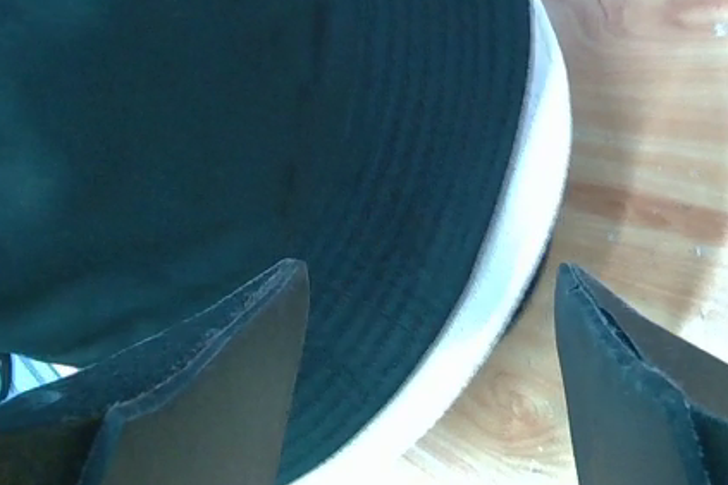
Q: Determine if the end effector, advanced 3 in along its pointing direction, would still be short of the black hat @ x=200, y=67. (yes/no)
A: No.
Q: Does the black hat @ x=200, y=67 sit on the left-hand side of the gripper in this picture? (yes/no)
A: Yes.
